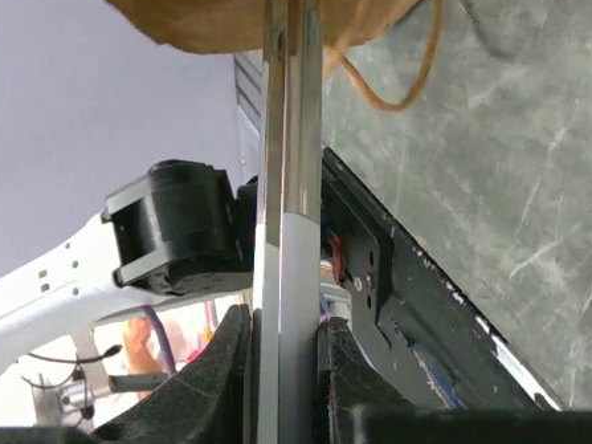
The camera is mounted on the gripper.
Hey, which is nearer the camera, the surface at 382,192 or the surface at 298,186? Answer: Should be the surface at 298,186.
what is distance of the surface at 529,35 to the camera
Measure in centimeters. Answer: Roughly 20.7 cm.
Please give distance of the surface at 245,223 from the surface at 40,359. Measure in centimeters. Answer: I get 65.5 cm.
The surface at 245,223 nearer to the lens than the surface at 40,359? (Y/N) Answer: Y
